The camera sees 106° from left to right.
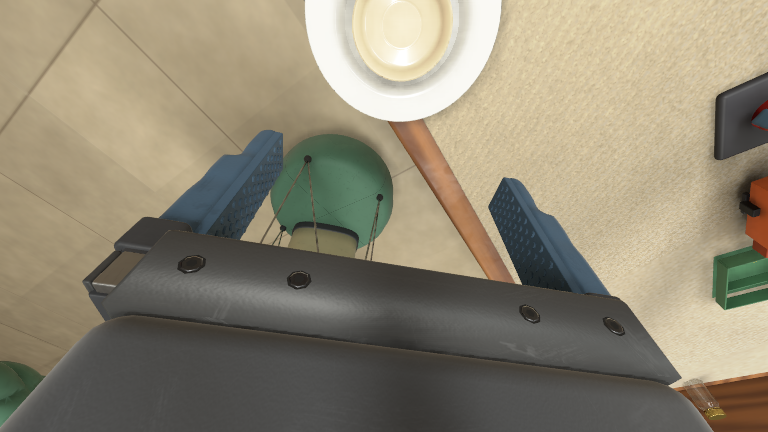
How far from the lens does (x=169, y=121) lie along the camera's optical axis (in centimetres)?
123.5

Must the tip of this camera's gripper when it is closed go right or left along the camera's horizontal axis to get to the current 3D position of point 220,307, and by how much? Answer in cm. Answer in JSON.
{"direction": "left", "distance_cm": 3.4}

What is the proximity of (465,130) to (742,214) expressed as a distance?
55.1 cm

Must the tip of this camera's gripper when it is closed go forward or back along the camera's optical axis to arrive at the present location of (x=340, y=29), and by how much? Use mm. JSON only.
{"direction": "forward", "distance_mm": 225}

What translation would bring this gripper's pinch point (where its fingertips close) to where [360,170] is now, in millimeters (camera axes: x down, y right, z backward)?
(-151, -94, -968)

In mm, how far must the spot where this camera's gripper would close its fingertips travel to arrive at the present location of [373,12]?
308

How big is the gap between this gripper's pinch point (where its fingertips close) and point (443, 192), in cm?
39.6

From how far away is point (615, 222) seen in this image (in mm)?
558

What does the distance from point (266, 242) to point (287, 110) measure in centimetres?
78.3

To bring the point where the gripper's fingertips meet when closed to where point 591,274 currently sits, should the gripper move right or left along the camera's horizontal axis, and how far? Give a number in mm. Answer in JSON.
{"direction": "right", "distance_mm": 66}

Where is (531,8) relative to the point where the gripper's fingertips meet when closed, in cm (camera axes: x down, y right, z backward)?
(-23.3, 17.7, -21.0)

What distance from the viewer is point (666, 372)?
0.197 ft

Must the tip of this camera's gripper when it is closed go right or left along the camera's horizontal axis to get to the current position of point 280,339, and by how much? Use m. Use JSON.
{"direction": "left", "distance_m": 0.022}

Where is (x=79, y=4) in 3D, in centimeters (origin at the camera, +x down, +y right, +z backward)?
(-71.6, -103.1, -99.3)

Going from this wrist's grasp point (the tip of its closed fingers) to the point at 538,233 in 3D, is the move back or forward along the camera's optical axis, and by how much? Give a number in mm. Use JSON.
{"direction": "back", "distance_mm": 36}

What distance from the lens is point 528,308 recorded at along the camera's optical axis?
6.6cm

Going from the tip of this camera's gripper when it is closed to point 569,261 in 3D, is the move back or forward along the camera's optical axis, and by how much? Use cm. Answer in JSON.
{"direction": "back", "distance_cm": 4.8}

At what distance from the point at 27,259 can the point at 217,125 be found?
1.713 m

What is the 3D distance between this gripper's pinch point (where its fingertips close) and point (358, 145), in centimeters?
108.3

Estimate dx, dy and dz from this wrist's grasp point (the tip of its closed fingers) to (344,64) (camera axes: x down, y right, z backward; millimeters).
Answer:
(-182, -58, -244)
